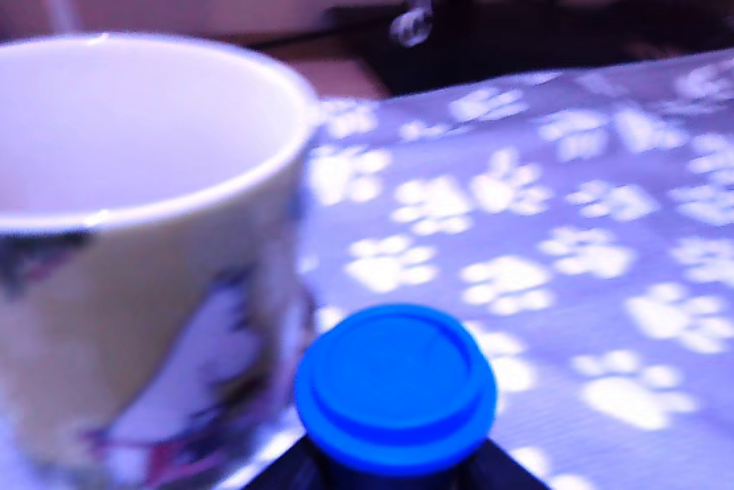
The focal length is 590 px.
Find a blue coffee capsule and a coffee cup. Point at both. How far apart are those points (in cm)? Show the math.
Blue coffee capsule: at (395, 395), depth ≈ 9.9 cm
Coffee cup: at (110, 250), depth ≈ 8.8 cm
Offset in the image plane ≈ 4.8 cm
Depth offset = 9.9 - 8.8 = 1.1 cm
Distance = √(offset in the image plane² + depth offset²) = √(4.8² + 1.1²) = 4.9 cm
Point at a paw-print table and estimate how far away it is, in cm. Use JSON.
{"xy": [625, 250], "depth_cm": 22.6}
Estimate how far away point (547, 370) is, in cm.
17.4
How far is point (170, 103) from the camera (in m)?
0.148
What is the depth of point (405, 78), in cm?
34.6
